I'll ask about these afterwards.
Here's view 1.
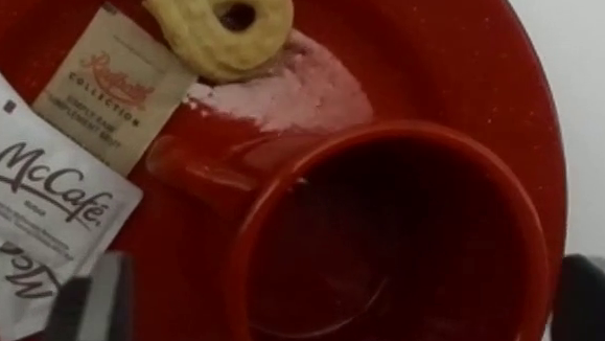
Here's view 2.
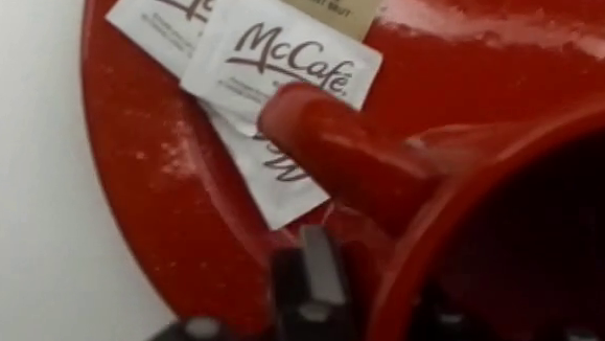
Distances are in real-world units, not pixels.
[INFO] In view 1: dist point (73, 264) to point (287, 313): 82mm
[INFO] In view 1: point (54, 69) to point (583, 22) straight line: 204mm
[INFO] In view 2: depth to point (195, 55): 257mm
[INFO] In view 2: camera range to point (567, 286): 206mm
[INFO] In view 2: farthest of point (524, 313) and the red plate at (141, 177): the red plate at (141, 177)
